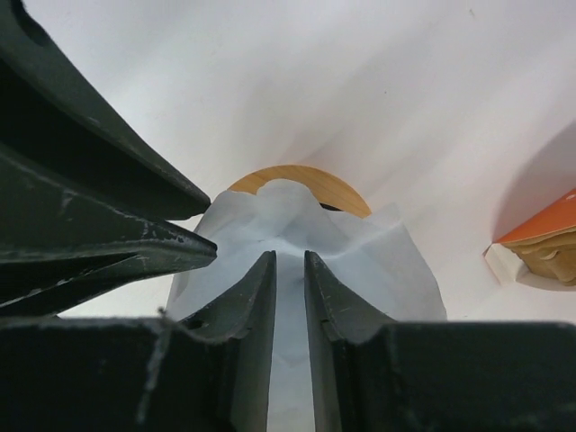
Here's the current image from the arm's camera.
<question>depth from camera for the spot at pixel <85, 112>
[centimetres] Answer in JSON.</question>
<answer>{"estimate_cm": 8.1}</answer>
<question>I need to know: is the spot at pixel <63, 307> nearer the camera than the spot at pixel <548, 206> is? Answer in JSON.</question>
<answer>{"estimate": true}</answer>
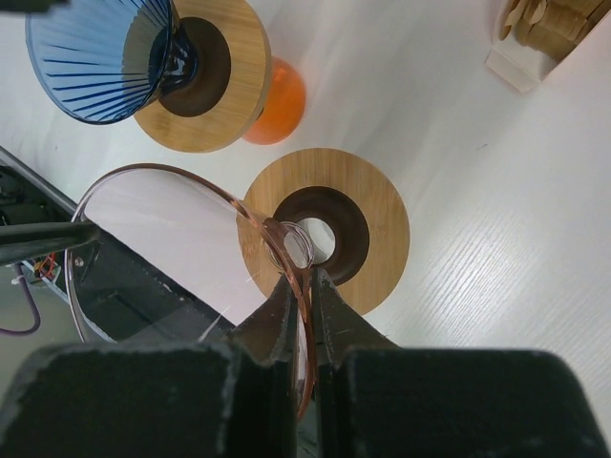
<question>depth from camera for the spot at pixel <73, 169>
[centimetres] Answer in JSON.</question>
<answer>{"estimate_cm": 49.4}</answer>
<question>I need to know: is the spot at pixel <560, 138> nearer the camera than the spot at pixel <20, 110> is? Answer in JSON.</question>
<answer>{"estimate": true}</answer>
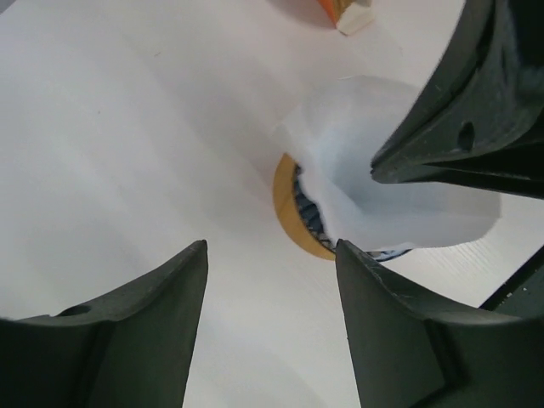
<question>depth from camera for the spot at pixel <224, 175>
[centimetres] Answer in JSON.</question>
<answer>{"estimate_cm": 42.7}</answer>
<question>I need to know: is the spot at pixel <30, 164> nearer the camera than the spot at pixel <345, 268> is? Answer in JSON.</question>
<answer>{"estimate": false}</answer>
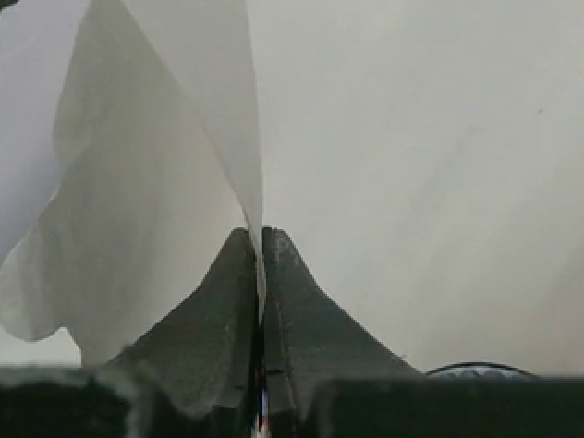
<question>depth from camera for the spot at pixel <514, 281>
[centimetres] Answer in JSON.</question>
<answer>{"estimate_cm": 52.3}</answer>
